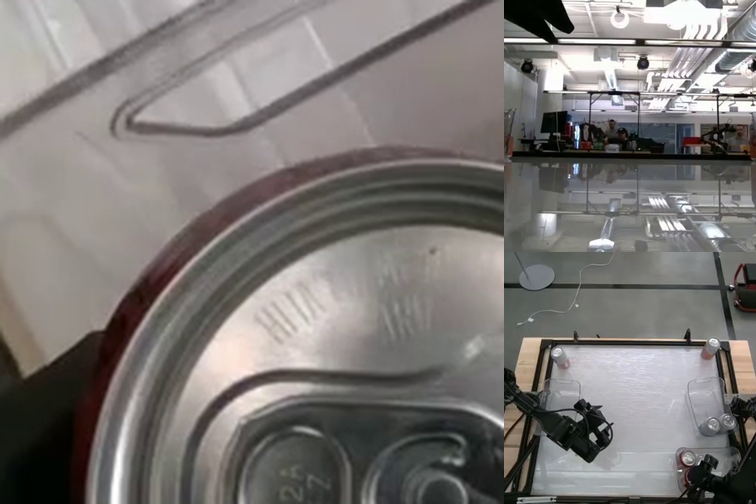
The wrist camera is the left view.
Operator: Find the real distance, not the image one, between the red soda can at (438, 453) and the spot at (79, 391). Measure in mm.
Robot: 37mm
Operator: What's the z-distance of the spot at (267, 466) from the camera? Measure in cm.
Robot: 7.4cm
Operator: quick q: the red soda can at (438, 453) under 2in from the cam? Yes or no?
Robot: no
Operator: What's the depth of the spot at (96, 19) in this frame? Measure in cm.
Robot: 21.5cm
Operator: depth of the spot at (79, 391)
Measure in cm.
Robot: 8.8cm
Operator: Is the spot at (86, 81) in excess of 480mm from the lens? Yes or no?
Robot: no
